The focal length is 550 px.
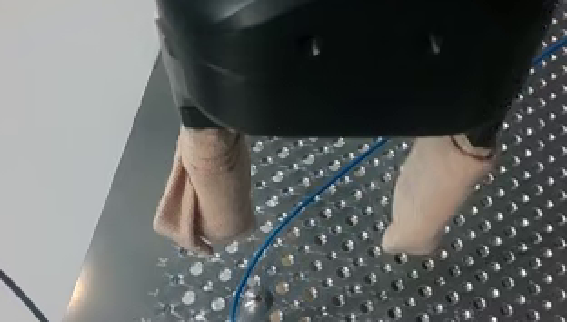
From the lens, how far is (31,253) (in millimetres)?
366

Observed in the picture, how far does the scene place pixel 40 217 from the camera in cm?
37.6

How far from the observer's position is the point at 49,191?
38.4cm

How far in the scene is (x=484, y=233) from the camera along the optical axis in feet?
1.345

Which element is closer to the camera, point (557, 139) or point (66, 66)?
point (66, 66)

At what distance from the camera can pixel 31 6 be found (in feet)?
1.449

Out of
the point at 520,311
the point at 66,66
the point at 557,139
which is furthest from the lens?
the point at 557,139

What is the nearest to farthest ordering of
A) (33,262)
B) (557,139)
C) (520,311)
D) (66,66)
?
(33,262)
(520,311)
(66,66)
(557,139)

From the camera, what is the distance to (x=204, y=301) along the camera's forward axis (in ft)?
1.200

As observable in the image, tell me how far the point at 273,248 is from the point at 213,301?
5.5 centimetres

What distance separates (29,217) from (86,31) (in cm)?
15.3

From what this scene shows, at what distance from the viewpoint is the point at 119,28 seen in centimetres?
44.4

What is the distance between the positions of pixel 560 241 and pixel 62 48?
406 millimetres

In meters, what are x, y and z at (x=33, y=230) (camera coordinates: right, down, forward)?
(-0.167, 0.046, 0.372)

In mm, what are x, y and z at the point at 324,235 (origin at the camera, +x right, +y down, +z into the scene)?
(29, 54, 395)

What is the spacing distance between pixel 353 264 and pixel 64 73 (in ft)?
0.843

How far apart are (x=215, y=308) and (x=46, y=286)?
4.31 inches

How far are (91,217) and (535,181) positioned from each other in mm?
335

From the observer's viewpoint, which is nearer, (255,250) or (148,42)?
(255,250)

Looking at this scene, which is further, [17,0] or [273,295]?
[17,0]

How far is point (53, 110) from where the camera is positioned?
1.341 ft

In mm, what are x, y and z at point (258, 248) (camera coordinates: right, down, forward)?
(-17, 60, 377)

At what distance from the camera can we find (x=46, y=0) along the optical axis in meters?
0.445
